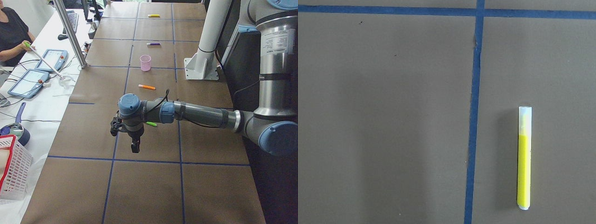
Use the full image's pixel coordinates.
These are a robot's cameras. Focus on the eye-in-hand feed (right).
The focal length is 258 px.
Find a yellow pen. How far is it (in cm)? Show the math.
Position in the image: (524, 158)
Edge pixels: (523, 209), (525, 106)
Size in pixels = √((525 − 523)² + (209 − 106)²) = 103 px
Physical size ≈ 13.3 cm
Distance from the camera = focal length × physical size / size in pixels = 258 × 13.3 / 103 = 33.3 cm
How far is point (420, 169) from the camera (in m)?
0.352
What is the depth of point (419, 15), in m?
0.344
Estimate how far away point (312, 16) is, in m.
0.356
